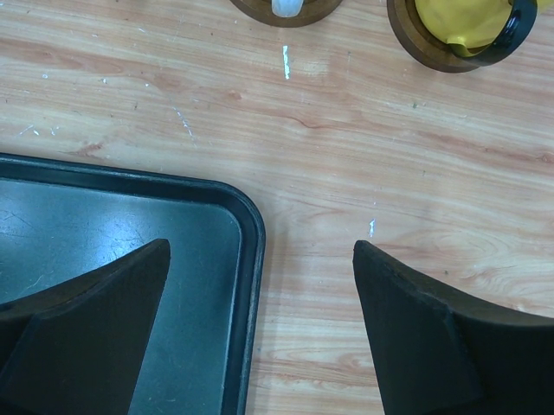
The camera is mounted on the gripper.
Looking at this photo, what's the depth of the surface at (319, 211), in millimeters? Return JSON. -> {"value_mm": 254}
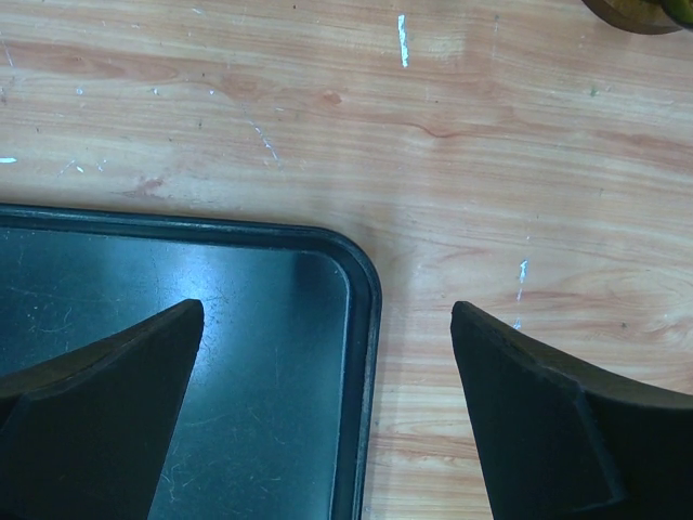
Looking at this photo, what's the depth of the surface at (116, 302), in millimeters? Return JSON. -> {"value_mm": 234}
